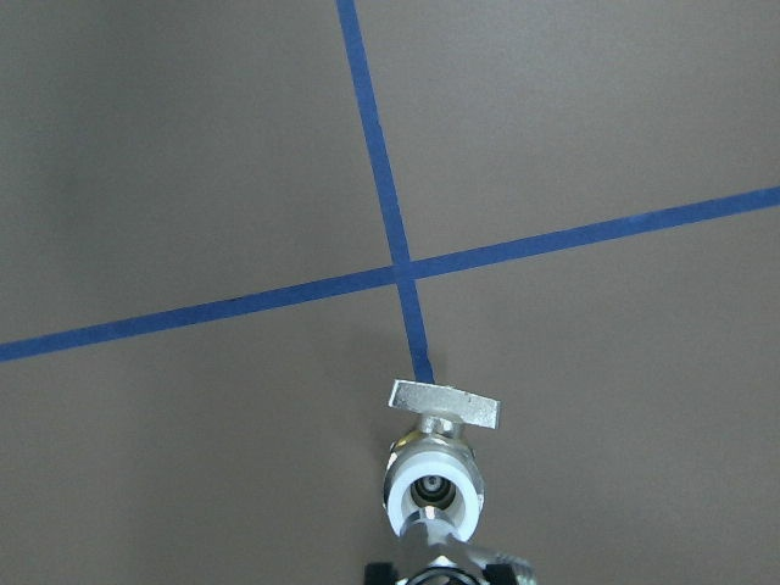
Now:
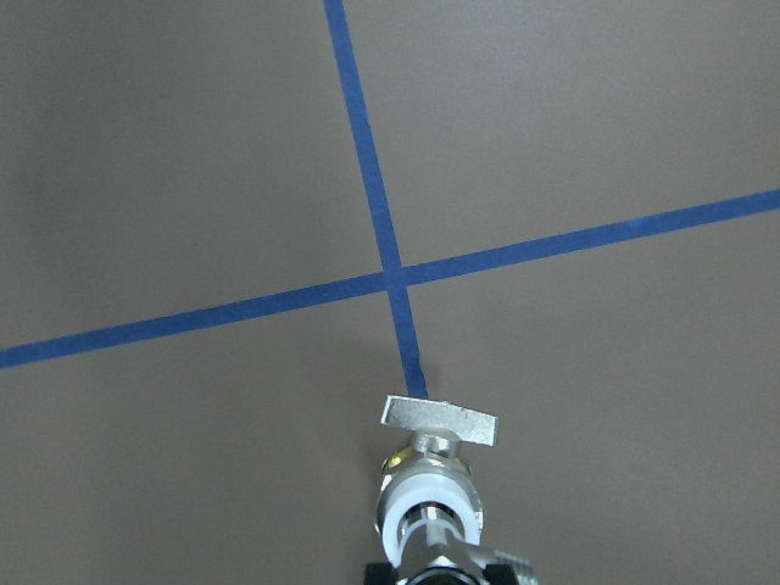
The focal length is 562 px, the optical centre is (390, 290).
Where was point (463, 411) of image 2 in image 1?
[467, 395]
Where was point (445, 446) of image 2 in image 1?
[449, 428]
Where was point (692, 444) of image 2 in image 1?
[693, 433]
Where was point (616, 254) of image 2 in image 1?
[617, 248]
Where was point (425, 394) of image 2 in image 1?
[432, 381]
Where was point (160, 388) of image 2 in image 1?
[181, 374]
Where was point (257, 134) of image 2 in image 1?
[275, 135]
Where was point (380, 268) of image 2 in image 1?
[390, 262]
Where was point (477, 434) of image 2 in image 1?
[480, 417]
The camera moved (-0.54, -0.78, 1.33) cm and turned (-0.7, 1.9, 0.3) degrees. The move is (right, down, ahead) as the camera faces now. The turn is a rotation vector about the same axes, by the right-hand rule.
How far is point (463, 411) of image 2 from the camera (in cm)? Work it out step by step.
Same point in image 1: (467, 395)
Lens distortion: small
Without the rotation = (467, 395) rotated by (0.7, -1.9, -0.3) degrees = (448, 387)
Parallax in y = 387 − 411 = -24 px
Pixels from centre = 387 − 290 = 97 px
Depth = (focal length × move down − pixels from centre × move ahead) ÷ parallax = (562 × (-0.78) − 97 × 1.33) ÷ (-24) = (-438.36 − 129.01) ÷ (-24) = -567.37 ÷ (-24) = 23.6 cm
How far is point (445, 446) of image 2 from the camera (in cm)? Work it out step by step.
Same point in image 1: (449, 428)
Lens distortion: small
Without the rotation = (449, 428) rotated by (0.7, -1.9, -0.3) degrees = (431, 420)
Parallax in y = 420 − 446 = -26 px
Pixels from centre = 420 − 290 = 130 px
Depth = (focal length × move down − pixels from centre × move ahead) ÷ parallax = (562 × (-0.78) − 130 × 1.33) ÷ (-26) = (-438.36 − 172.9) ÷ (-26) = -611.26 ÷ (-26) = 23.5 cm
